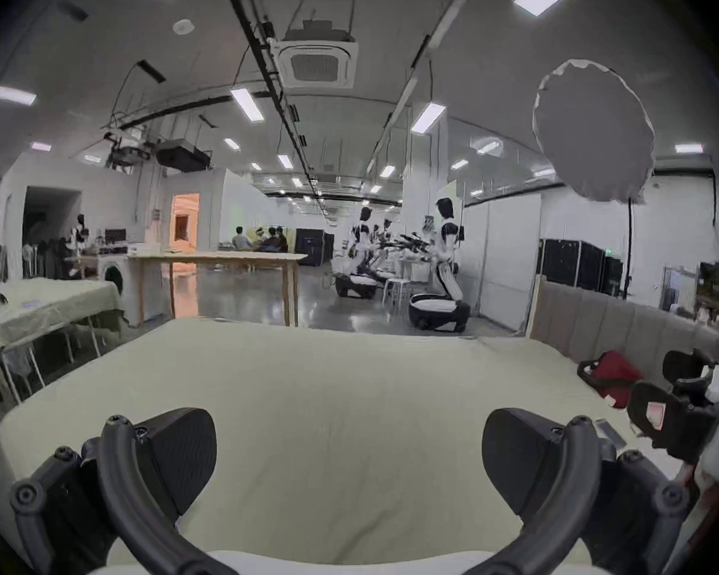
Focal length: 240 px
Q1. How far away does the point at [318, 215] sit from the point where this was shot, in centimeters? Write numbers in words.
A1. seven hundred seventy centimetres

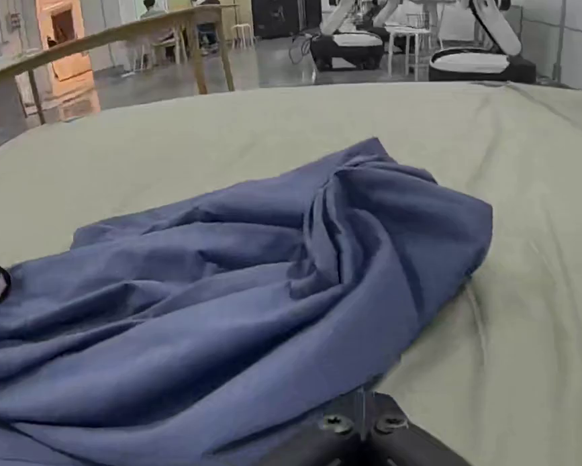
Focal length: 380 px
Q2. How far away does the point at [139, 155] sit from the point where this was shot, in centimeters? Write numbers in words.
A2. sixty-four centimetres

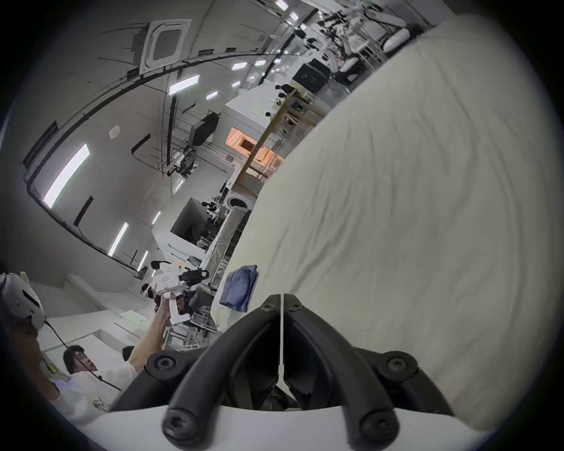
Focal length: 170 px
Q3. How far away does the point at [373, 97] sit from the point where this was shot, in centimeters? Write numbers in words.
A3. forty-two centimetres

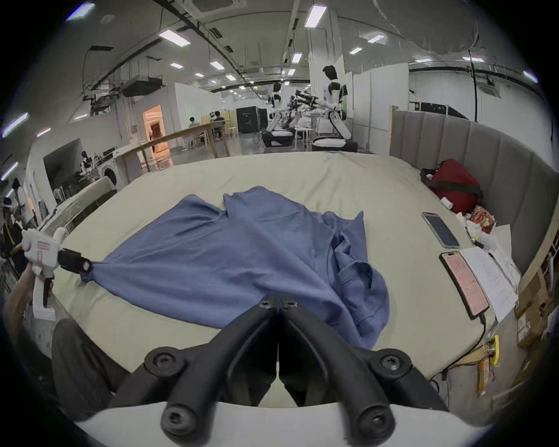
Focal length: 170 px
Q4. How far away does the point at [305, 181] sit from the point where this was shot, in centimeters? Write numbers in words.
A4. fifty-six centimetres

